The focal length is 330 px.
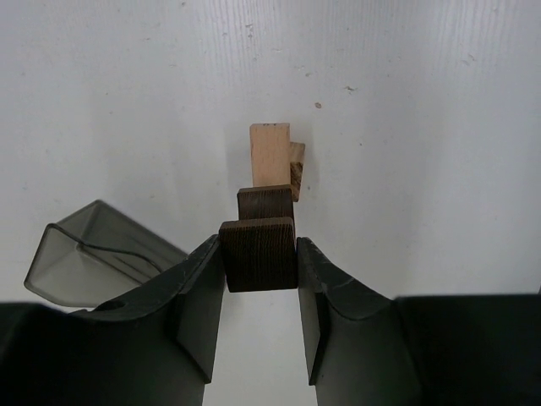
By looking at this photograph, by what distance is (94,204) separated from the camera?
0.315 meters

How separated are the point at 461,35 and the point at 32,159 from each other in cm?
37.8

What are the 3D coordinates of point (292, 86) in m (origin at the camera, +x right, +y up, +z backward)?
(0.015, 0.095, -0.259)

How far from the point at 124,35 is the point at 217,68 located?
3.04 inches

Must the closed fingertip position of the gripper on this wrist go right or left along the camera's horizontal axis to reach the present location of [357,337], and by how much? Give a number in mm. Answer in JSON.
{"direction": "right", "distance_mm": 18}

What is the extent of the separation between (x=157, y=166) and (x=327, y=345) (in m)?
0.267

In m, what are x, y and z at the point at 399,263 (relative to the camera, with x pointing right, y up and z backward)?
(0.120, -0.053, -0.313)

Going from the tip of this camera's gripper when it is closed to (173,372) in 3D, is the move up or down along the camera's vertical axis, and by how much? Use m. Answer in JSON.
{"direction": "down", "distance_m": 0.021}

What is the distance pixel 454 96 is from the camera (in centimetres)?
25.0

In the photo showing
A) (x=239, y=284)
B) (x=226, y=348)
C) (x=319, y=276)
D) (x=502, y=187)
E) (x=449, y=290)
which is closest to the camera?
(x=319, y=276)

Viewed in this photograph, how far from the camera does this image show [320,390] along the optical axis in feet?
0.246

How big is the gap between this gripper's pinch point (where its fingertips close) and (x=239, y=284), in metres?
0.021

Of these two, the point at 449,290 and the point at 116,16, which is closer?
the point at 116,16

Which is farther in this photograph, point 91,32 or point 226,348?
point 226,348

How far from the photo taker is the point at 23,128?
0.298 meters

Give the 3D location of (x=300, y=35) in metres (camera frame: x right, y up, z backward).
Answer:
(0.020, 0.128, -0.244)

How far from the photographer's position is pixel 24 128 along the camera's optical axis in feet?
0.976

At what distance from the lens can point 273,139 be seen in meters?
0.205

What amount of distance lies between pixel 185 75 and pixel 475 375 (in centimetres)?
27.9

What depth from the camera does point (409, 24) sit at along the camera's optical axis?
0.234 metres

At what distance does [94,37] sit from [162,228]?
0.565 feet

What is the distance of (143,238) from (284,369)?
0.220 meters

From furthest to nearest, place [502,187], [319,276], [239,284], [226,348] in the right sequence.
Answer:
[226,348] > [502,187] > [239,284] > [319,276]

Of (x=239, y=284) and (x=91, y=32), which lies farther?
(x=91, y=32)

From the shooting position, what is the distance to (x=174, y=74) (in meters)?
0.265

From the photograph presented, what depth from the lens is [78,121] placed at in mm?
290

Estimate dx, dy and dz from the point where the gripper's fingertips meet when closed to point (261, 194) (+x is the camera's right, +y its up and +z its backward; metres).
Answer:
(0.000, 0.023, -0.025)
